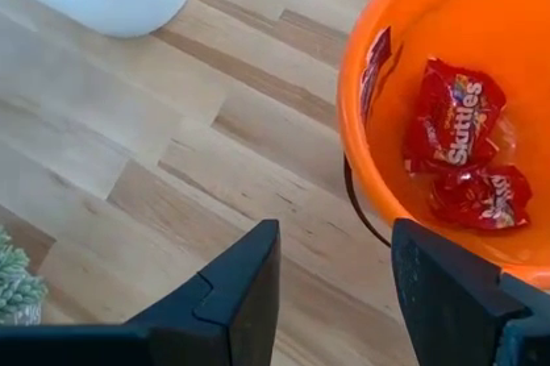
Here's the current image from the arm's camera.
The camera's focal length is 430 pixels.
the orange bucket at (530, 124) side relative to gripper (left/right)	Right.
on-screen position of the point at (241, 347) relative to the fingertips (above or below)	Below.
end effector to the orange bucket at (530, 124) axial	190 mm.
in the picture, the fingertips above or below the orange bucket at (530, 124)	Below.
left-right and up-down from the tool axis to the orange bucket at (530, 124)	148 mm right / 23 mm down.
